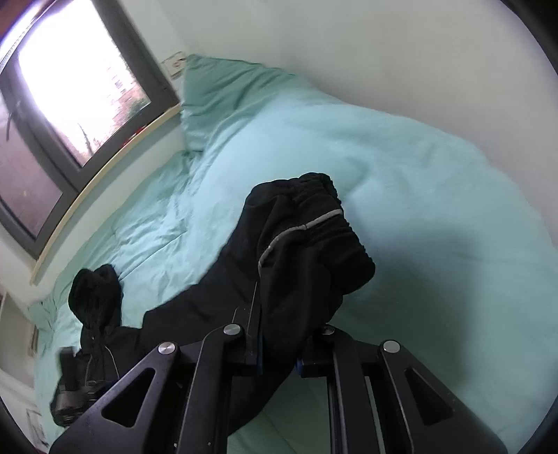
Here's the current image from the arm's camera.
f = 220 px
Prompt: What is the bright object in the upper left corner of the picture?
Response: It is a window with a dark frame.

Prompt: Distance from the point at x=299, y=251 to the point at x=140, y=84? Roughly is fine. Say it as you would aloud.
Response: Nine hundred forty-six millimetres.

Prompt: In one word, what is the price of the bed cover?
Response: Unknown

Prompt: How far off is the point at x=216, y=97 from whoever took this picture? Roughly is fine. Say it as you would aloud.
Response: Four hundred sixty-seven millimetres.

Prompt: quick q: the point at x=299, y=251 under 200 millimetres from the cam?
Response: Yes.

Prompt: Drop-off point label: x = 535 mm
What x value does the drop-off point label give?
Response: The label gives an x value of 535 mm.

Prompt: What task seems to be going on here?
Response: A gripper seems to be picking up or handling dark clothing on a bed.

